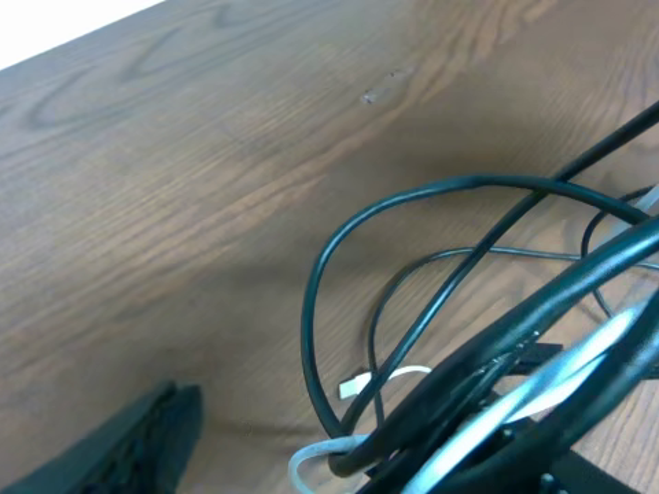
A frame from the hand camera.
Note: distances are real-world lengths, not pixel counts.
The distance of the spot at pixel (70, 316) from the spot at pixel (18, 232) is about 9.6 cm.
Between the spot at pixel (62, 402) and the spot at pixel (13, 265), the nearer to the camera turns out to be the spot at pixel (62, 402).
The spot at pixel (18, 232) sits 34.8 cm from the camera.
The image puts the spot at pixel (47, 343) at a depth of 29.8 cm.
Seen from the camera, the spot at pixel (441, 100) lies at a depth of 46.2 cm.
